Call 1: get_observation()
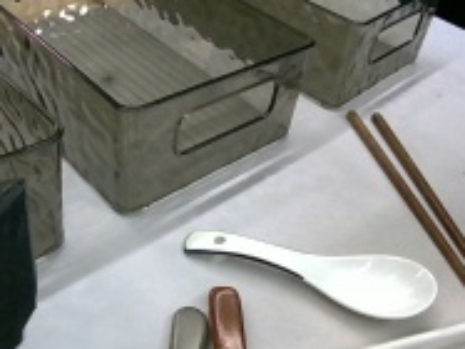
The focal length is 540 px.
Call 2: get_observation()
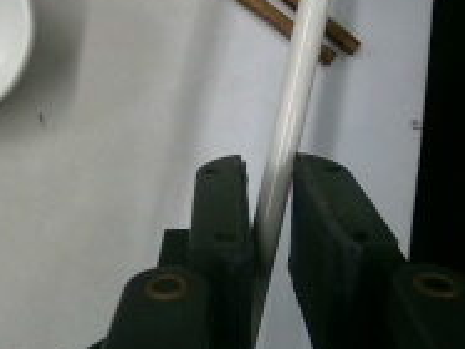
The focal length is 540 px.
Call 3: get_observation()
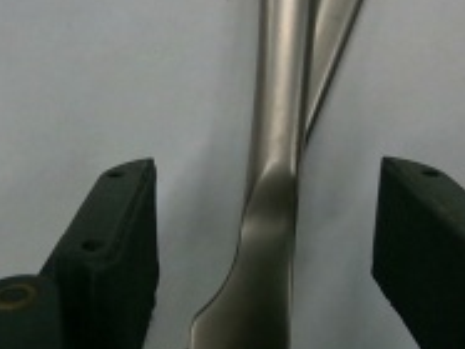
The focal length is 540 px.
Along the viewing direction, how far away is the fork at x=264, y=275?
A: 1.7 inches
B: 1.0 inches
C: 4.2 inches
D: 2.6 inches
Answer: C
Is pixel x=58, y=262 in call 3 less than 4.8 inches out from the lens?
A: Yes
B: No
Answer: A
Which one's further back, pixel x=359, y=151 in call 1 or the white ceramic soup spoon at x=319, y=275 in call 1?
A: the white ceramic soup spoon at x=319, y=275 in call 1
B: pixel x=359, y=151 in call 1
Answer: B
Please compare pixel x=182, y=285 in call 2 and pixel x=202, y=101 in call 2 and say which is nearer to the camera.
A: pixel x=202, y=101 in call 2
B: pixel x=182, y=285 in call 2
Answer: B
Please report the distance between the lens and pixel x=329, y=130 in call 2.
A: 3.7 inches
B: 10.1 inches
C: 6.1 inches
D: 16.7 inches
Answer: C
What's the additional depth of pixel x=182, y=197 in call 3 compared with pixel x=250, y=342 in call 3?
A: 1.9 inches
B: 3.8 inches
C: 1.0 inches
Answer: C
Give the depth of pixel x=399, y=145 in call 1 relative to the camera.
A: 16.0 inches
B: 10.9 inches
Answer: A
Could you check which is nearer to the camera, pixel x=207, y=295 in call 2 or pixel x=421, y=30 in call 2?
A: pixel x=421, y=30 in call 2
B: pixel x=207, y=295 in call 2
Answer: B
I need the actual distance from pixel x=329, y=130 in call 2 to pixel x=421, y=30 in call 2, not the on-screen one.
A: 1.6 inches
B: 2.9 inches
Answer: A
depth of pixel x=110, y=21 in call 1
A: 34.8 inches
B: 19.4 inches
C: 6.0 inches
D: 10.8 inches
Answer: B
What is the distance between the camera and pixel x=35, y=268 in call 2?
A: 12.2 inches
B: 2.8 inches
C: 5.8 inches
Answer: C
